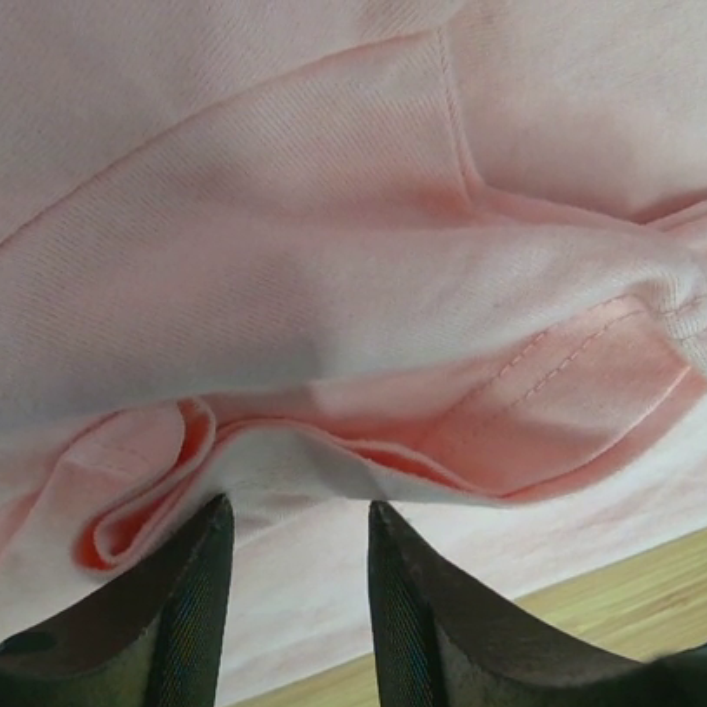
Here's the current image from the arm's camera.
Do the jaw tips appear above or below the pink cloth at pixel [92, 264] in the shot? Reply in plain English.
The jaw tips appear below the pink cloth at pixel [92, 264] in the shot.
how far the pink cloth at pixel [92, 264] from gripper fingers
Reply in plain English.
Distance from the fingertips to the pink cloth at pixel [92, 264]: 80 millimeters.
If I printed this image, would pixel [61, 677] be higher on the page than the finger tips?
No.
